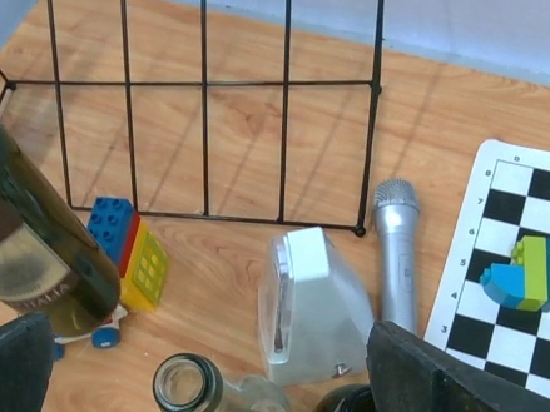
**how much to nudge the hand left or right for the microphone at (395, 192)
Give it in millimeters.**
right by 172 mm

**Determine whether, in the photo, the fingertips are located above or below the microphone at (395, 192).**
below

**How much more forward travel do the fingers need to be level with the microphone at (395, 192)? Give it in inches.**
roughly 12.5 in

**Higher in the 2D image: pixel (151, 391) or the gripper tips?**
the gripper tips

